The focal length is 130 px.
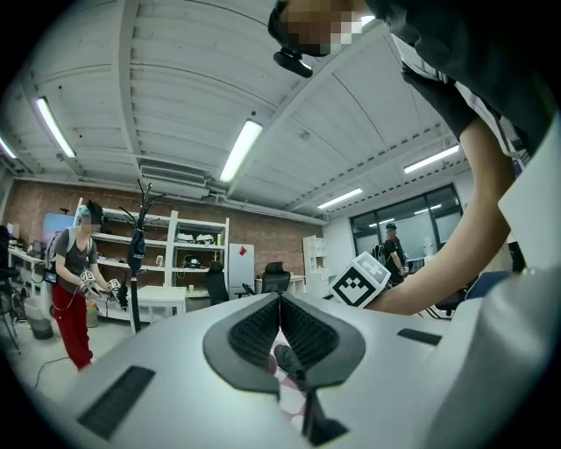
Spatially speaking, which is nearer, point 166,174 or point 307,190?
point 166,174

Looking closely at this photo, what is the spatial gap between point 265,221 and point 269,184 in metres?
1.19

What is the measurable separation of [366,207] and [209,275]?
4.81m

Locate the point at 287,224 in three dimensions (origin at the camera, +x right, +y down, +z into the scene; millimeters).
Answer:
(236, -57, 4386)

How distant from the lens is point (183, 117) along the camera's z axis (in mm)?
1252

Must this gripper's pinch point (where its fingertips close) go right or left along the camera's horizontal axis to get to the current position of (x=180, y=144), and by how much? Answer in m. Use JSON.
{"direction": "left", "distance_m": 1.652}

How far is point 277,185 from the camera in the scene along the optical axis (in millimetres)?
3158

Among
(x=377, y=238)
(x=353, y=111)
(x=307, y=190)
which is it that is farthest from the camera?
(x=377, y=238)

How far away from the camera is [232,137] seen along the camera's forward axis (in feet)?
5.69

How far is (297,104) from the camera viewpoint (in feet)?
3.75

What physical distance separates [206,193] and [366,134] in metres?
3.24

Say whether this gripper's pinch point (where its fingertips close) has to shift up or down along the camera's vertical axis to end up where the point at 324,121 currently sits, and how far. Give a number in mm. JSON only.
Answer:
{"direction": "up", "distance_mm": 1547}

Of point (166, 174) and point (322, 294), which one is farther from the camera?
point (322, 294)

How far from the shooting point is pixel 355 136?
173.2 centimetres

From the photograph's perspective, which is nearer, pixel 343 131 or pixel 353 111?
pixel 353 111

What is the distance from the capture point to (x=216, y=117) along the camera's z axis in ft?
4.49

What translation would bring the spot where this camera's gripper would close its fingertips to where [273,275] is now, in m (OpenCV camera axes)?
(-0.128, 0.704, 1.853)

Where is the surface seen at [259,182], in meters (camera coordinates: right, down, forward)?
(-0.517, -1.041, 3.026)

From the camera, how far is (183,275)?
224.1 cm

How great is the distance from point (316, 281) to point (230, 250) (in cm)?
282.1

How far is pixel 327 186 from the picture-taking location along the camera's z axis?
308.5 cm

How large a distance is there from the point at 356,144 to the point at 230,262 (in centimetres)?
316.5

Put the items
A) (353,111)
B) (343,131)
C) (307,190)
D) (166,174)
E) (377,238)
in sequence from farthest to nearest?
(377,238) → (307,190) → (166,174) → (343,131) → (353,111)

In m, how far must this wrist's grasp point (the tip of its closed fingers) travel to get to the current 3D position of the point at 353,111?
2.25

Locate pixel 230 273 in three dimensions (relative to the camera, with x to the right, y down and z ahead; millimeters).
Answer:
(-962, 900, 2392)

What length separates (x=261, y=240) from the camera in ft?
12.11

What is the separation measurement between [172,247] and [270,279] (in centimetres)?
173.1
